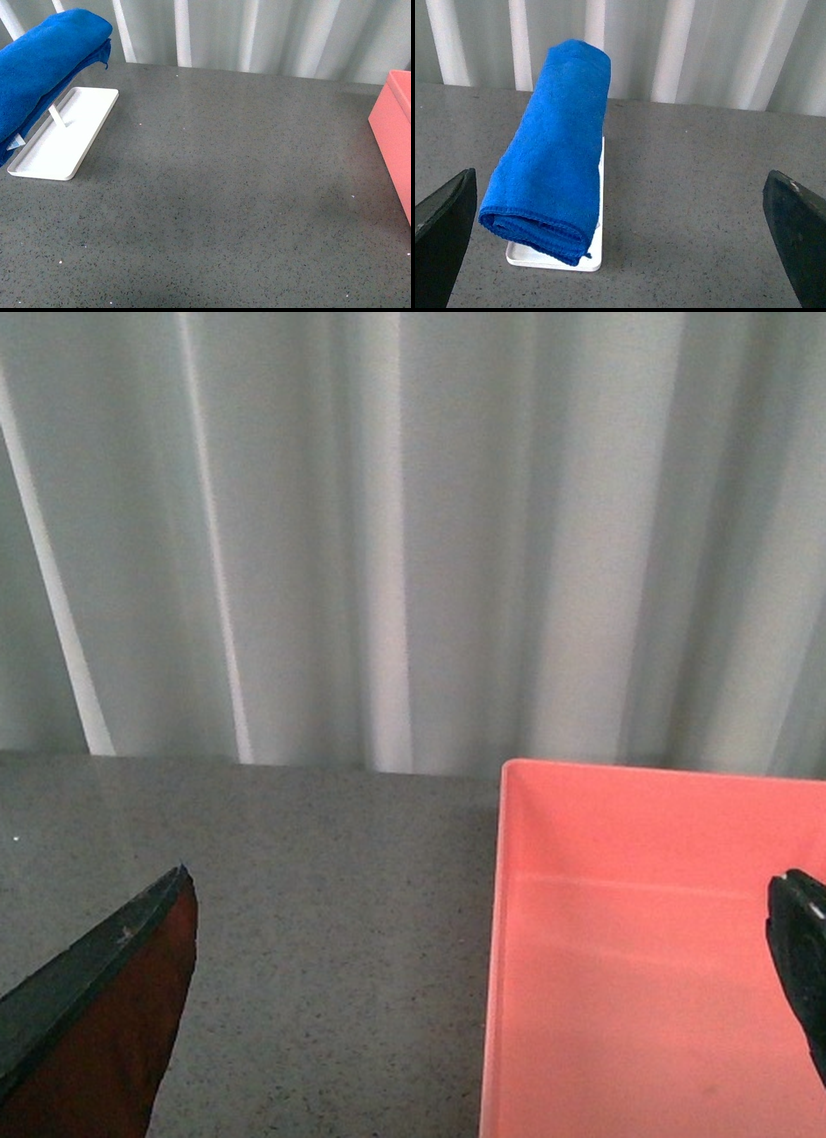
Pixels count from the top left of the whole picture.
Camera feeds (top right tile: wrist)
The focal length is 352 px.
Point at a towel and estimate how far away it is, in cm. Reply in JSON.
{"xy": [555, 149], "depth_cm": 31.6}
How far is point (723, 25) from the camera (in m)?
0.64
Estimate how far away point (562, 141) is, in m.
0.33
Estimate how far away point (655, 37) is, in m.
0.65
